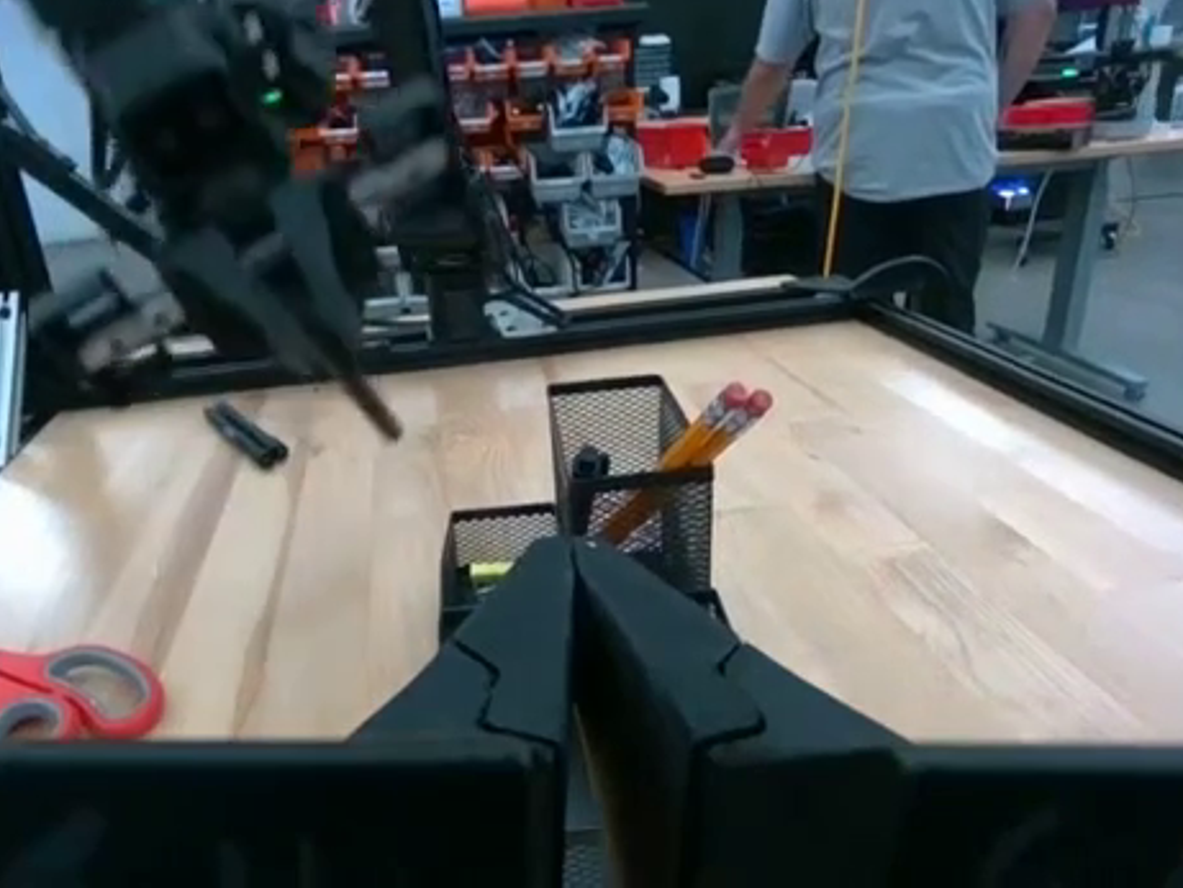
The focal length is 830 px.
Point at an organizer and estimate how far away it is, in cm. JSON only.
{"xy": [619, 414], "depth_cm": 37.9}
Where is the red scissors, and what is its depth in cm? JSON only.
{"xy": [21, 691], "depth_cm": 35.0}
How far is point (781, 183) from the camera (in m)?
2.157
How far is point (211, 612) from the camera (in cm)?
40.9
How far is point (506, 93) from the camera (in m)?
2.056
